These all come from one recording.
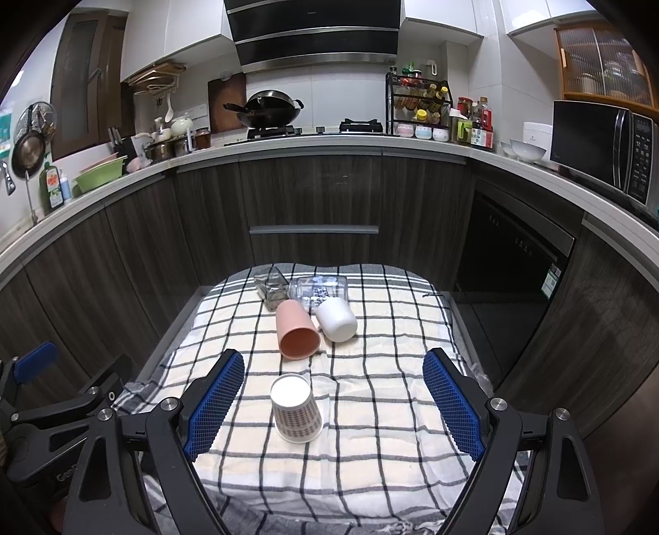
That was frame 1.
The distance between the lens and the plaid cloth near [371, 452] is 0.293 m.
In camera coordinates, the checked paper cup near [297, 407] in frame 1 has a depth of 0.272 m.
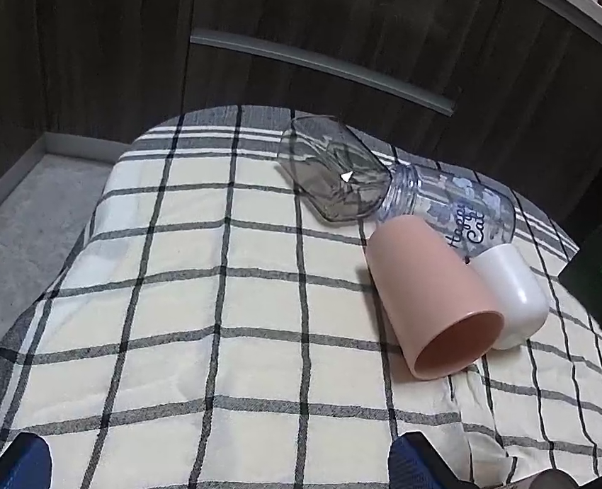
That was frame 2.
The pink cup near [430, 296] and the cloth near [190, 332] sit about 0.156 m from each other.
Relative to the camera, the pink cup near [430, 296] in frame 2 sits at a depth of 0.269 m.
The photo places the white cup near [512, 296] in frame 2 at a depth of 0.308 m.
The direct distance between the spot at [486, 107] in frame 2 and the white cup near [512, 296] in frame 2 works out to 0.731 m.
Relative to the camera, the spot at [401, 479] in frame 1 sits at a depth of 0.254 m.
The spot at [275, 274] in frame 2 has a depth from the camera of 0.323 m.
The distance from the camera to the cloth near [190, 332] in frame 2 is 0.265 m.
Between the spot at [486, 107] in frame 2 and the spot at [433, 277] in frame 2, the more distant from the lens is the spot at [486, 107] in frame 2.
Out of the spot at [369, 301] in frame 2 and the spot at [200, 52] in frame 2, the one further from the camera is the spot at [200, 52] in frame 2.
